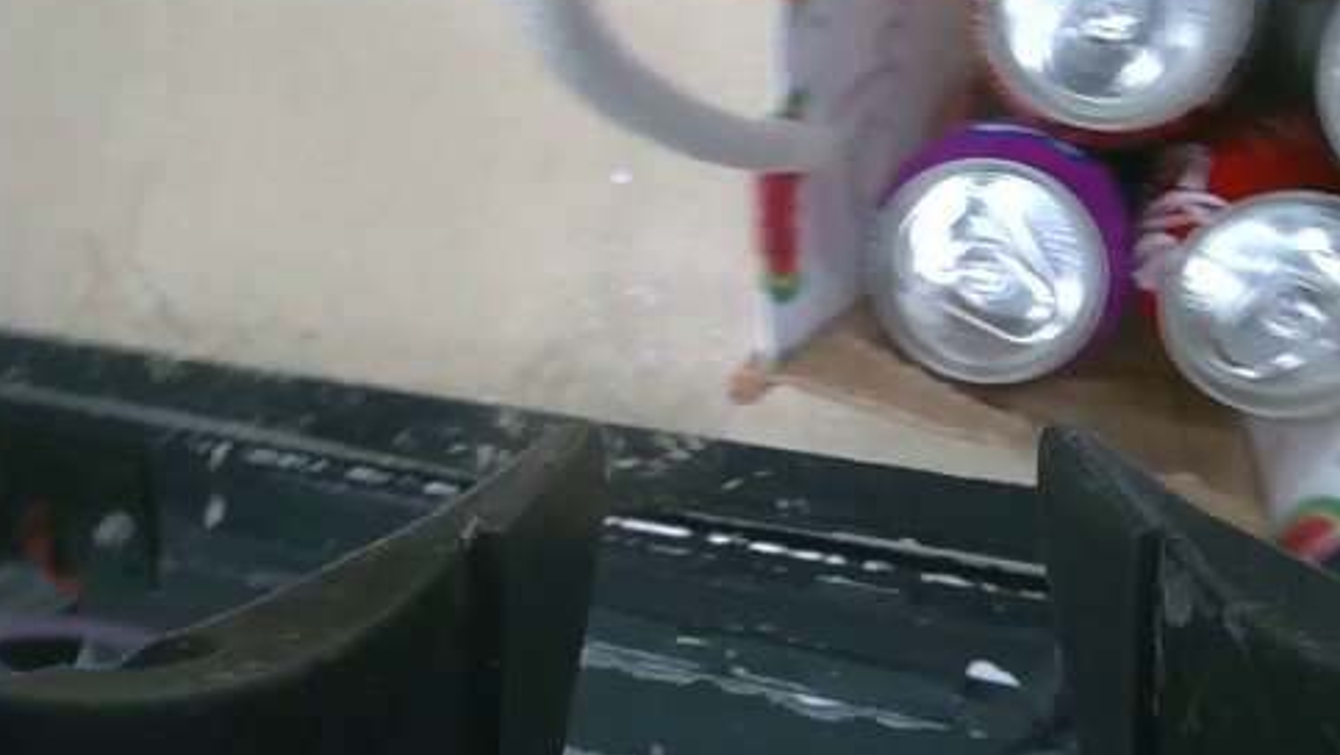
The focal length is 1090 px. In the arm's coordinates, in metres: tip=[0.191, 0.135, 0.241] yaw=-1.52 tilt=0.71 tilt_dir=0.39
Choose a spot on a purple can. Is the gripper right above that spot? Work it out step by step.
Purple can: pixel (997, 259)
Spot straight below the gripper: (960, 289)
Gap right in the image ≈ 0.008 m
Gap up in the image ≈ 0.008 m
Image right, in the arm's axes = (cos(yaw), sin(yaw)) = (cos(-1.52), sin(-1.52)) = (0.051, -0.999)
Image up, in the arm's axes = (-sin(yaw), cos(yaw)) = (0.999, 0.051)
Move = gap right * image right + gap up * image up = 0.008 * (0.051, -0.999) + 0.008 * (0.999, 0.051) = (0.008, -0.008) m
New position = tip + move = (0.191, 0.135) + (0.008, -0.008) = (0.199, 0.127) m
Length of the move = sqrt(0.008^2 + (-0.008)^2) = 0.011 m
Lined up (within 0.02 m)? 0.011 < 0.02, so yes
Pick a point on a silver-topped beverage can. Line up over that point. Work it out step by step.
Silver-topped beverage can: pixel (1299, 290)
Spot straight below the gripper: (960, 289)
Gap right in the image ≈ 0.074 m
Gap up in the image ≈ 0.003 m
Image right, in the arm's axes = (cos(yaw), sin(yaw)) = (cos(-1.52), sin(-1.52)) = (0.051, -0.999)
Image up, in the arm's axes = (-sin(yaw), cos(yaw)) = (0.999, 0.051)
Move = gap right * image right + gap up * image up = 0.074 * (0.051, -0.999) + 0.003 * (0.999, 0.051) = (0.007, -0.074) m
New position = tip + move = (0.191, 0.135) + (0.007, -0.074) = (0.198, 0.061) m
Length of the move = sqrt(0.007^2 + (-0.074)^2) = 0.074 m
Lined up already (within 0.02 m)? 0.074 >= 0.02, so no
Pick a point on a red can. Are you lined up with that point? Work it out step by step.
Red can: pixel (1274, 151)
Spot straight below the gripper: (960, 289)
Gap right in the image ≈ 0.068 m
Gap up in the image ≈ 0.033 m
Image right, in the arm's axes = (cos(yaw), sin(yaw)) = (cos(-1.52), sin(-1.52)) = (0.051, -0.999)
Image up, in the arm's axes = (-sin(yaw), cos(yaw)) = (0.999, 0.051)
Move = gap right * image right + gap up * image up = 0.068 * (0.051, -0.999) + 0.033 * (0.999, 0.051) = (0.036, -0.066) m
New position = tip + move = (0.191, 0.135) + (0.036, -0.066) = (0.227, 0.069) m
Length of the move = sqrt(0.036^2 + (-0.066)^2) = 0.075 m
Lined up (within 0.02 m)? 0.075 >= 0.02, so no
